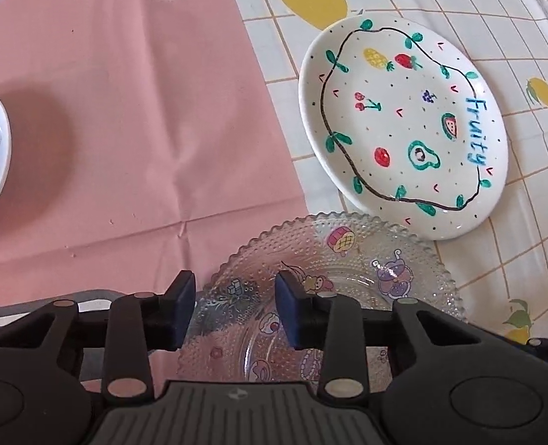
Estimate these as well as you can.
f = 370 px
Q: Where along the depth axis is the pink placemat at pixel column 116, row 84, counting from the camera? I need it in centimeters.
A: Roughly 18.1 cm.
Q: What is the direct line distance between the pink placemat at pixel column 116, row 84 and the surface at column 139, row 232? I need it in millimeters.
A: Roughly 85 mm.
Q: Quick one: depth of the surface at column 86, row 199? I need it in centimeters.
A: Roughly 16.8 cm.
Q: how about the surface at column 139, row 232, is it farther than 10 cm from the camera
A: Yes.
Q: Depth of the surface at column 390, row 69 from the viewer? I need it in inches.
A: Roughly 8.2 in.
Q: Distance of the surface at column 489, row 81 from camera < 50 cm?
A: Yes.
